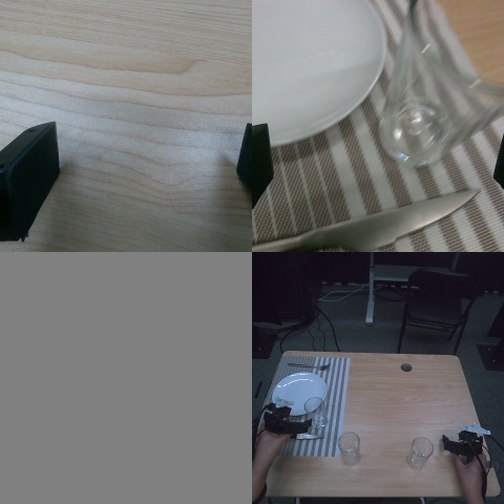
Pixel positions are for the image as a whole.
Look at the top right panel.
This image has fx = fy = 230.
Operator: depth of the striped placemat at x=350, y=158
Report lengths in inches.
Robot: Roughly 6.8 inches.
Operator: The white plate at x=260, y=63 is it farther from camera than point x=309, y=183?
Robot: Yes.
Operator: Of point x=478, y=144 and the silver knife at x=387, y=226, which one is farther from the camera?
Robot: Point x=478, y=144.
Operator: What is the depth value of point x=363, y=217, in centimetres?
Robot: Roughly 15.4 centimetres.
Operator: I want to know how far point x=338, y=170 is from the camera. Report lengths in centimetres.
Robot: Roughly 16.8 centimetres.
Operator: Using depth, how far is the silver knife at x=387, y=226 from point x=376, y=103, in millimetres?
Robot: Roughly 97 millimetres.
